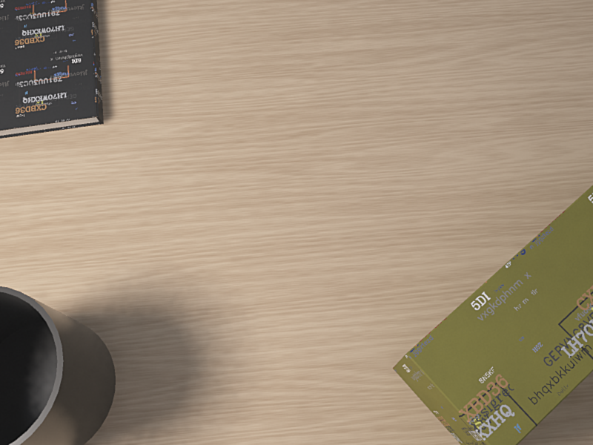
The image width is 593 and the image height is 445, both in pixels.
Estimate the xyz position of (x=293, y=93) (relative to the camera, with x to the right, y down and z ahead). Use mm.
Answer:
(-2, -94, 494)

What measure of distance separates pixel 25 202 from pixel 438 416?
31.3cm

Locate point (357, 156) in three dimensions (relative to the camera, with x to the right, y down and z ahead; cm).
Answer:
(4.3, -4.6, 47.6)

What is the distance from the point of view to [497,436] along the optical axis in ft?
1.138

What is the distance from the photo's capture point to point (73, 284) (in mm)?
453

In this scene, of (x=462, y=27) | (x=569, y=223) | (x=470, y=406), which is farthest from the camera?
(x=462, y=27)

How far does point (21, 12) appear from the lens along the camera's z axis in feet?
1.670

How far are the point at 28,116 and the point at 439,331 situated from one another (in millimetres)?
322

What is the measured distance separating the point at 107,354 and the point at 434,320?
0.211 m

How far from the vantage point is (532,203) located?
46.1 cm

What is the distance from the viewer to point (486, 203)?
1.516ft

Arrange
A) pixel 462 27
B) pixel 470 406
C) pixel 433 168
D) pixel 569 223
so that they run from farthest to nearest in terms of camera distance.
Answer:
pixel 462 27
pixel 433 168
pixel 569 223
pixel 470 406

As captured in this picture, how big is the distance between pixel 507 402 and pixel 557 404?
2.6cm

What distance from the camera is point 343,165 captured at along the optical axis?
0.474m

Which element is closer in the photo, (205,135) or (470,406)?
(470,406)

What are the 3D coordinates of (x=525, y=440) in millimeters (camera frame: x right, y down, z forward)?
(140, 134, 413)

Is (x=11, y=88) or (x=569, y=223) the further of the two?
(x=11, y=88)

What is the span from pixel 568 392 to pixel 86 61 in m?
0.388

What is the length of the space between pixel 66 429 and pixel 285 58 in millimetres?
295

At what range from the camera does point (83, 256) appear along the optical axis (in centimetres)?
45.9

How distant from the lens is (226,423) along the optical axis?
42.2cm

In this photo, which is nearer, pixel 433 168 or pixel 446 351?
pixel 446 351

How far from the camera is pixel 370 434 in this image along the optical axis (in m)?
0.417
